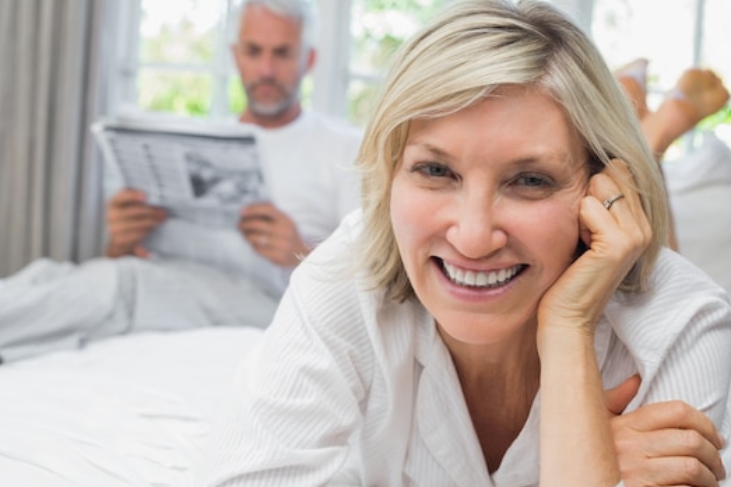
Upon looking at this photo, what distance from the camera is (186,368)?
198 centimetres

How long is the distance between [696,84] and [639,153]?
1143 millimetres

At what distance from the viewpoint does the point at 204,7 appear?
387cm

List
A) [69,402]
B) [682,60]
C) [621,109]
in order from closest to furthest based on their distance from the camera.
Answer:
[621,109] < [69,402] < [682,60]

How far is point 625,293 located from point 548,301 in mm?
133

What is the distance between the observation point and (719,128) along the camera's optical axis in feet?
10.9

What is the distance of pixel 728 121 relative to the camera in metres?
3.31

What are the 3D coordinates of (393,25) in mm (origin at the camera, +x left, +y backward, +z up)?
(-95, -3661, 741)

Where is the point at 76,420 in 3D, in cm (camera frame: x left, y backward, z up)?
(42, -158, -26)

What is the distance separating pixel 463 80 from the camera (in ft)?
3.78

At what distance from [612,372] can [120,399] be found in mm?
786

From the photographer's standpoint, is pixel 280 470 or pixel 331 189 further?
pixel 331 189

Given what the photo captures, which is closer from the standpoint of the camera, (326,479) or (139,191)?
(326,479)

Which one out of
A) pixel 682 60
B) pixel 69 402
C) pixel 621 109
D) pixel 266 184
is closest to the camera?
pixel 621 109

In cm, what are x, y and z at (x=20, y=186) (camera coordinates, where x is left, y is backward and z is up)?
(118, -370, 19)

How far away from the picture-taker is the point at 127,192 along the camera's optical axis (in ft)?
9.73

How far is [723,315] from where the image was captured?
1231mm

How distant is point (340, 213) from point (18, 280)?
0.91 metres

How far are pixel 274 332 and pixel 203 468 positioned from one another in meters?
0.19

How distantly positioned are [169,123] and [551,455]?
86.5 inches

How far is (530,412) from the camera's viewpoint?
1383 millimetres

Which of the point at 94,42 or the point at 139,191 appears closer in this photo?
the point at 139,191

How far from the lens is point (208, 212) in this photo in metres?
2.91
